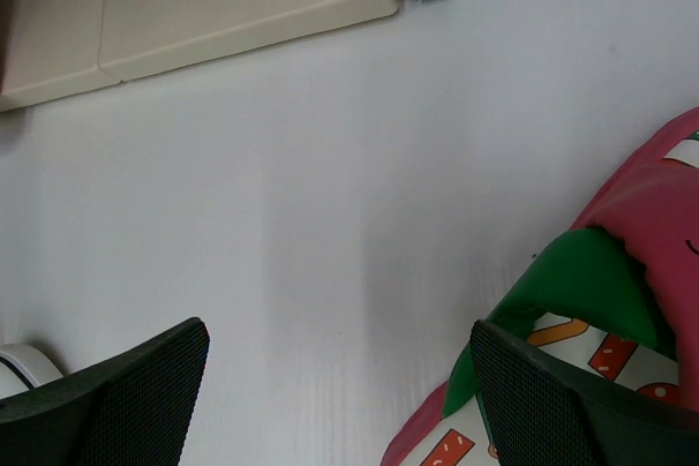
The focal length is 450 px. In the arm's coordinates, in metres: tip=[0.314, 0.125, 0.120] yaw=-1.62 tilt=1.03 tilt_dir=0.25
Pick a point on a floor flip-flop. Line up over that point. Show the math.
Floor flip-flop: at (585, 305)
Where the gripper would land: (427, 325)
Error right in the image: about 0.075 m
Error up in the image: about 0.009 m
Image right, in the arm's axes = (cos(yaw), sin(yaw)) = (cos(-1.62), sin(-1.62)) = (-0.049, -0.999)
Image up, in the arm's axes = (-sin(yaw), cos(yaw)) = (0.999, -0.049)
Move = error right * image right + error up * image up = 0.075 * (-0.049, -0.999) + 0.009 * (0.999, -0.049) = (0.005, -0.075) m
Goal = tip + move = (0.314, 0.125) + (0.005, -0.075) = (0.319, 0.050) m
Distance to move = sqrt(0.005^2 + (-0.075)^2) = 0.075 m
Lined up before moving (within 0.02 m)? 0.075 >= 0.02, so no
